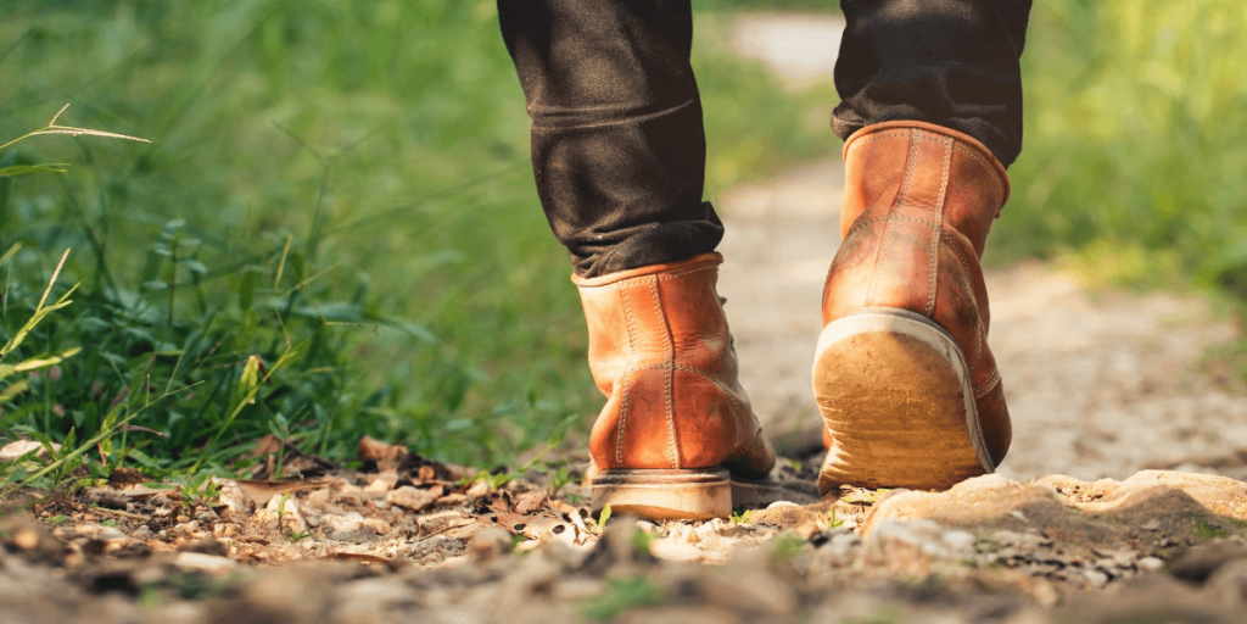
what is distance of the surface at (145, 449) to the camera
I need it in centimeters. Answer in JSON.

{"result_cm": 91.5}

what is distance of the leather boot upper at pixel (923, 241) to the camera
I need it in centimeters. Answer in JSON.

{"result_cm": 81.0}

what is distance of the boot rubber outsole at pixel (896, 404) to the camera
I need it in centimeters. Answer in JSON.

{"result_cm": 77.1}

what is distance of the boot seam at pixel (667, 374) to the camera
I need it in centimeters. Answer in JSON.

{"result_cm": 85.4}

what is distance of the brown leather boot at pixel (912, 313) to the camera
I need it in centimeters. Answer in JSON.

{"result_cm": 78.7}

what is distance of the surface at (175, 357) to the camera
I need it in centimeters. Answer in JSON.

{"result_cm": 95.3}

